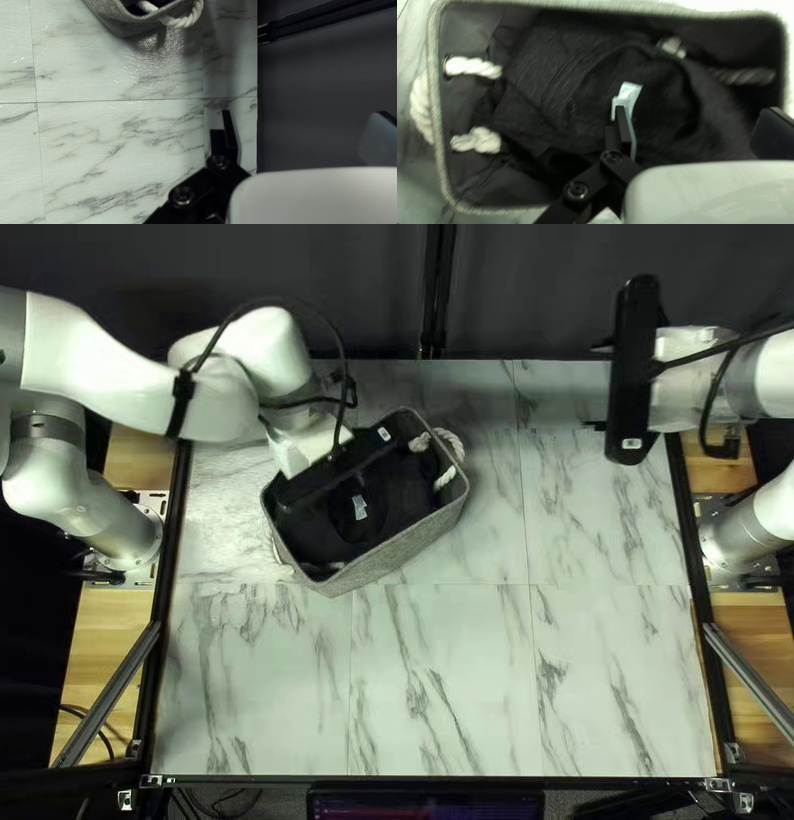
what depth is the spot at pixel (105, 66) at
Answer: 42.9 centimetres or so.
Can you see whether the spot at pixel (256, 187) or the spot at pixel (267, 167) is farther from the camera?
Answer: The spot at pixel (267, 167), by depth.
how far the spot at pixel (190, 127) from the spot at pixel (105, 66)
Answer: Roughly 20.8 centimetres.
Could you estimate how far the spot at pixel (75, 181) is from the camera?
Answer: About 41.4 centimetres.
What's the range from the camera to the spot at pixel (69, 123)?
Answer: 40.6 centimetres from the camera.
Depth-wise, how much farther is the spot at pixel (190, 127) than the spot at pixel (237, 220)?
Answer: The spot at pixel (190, 127) sits 45.3 centimetres further back.
What's the spatial distance between the spot at pixel (267, 167) and the spot at pixel (237, 220)?
Answer: About 63.1 centimetres.
I'd like to know the distance between the spot at pixel (69, 123) and the spot at pixel (75, 181).
Answer: Straight line: 10.0 centimetres.
